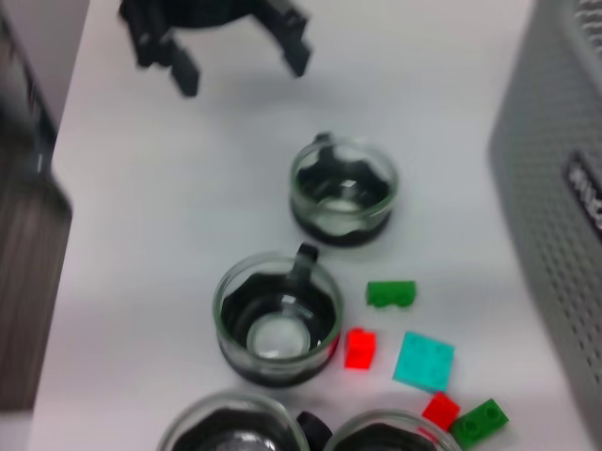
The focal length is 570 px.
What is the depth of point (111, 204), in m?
0.430
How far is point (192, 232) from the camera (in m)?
0.416
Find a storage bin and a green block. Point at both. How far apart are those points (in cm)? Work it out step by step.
Storage bin: pixel (563, 187), depth ≈ 33.9 cm
Green block: pixel (390, 294), depth ≈ 37.0 cm
Difference in the image plane ≈ 11.8 cm
Depth difference = 37.0 − 33.9 = 3.1 cm
Straight-line distance = √(difference in the image plane² + depth difference²) = √(11.8² + 3.1²) = 12.2 cm
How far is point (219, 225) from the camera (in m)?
0.421
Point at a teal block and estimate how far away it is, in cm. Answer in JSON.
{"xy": [423, 362], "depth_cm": 34.8}
